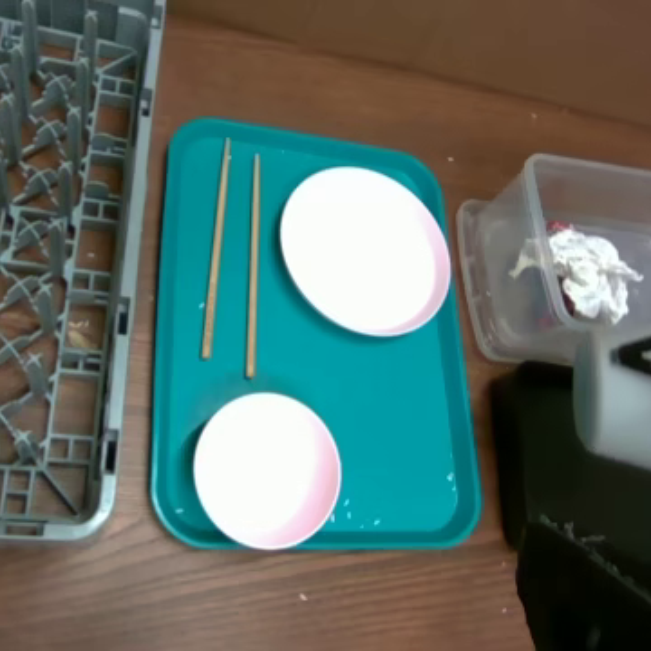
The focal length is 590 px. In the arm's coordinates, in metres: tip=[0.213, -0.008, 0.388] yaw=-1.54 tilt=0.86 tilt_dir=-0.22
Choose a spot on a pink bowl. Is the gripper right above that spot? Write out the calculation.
Pink bowl: pixel (268, 471)
Spot straight below the gripper: (95, 546)
Offset right in the image ≈ 0.131 m
Offset up in the image ≈ 0.059 m
Image right, in the arm's axes = (cos(yaw), sin(yaw)) = (cos(-1.54), sin(-1.54)) = (0.031, -1.000)
Image up, in the arm's axes = (-sin(yaw), cos(yaw)) = (1.000, 0.031)
Move = offset right × image right + offset up × image up = 0.131 × (0.031, -1.000) + 0.059 × (1.000, 0.031) = (0.063, -0.129) m
Goal = tip + move = (0.213, -0.008) + (0.063, -0.129) = (0.276, -0.137) m
Length of the move = √(0.063² + (-0.129)²) = 0.144 m
Lined up (within 0.02 m)? 0.144 ≥ 0.02, so no
